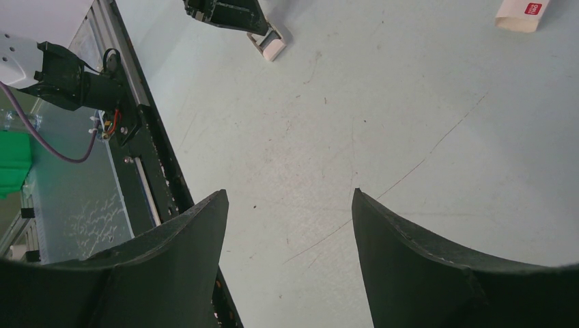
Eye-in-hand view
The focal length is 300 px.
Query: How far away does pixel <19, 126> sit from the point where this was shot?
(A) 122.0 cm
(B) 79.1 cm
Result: B
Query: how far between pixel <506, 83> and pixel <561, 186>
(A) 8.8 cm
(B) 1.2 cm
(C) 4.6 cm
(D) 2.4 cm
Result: A
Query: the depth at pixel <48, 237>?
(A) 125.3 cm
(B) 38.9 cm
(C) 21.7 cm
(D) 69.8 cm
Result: D
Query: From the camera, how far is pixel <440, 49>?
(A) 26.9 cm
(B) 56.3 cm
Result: A
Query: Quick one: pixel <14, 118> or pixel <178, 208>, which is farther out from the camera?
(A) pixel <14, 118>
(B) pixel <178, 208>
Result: A
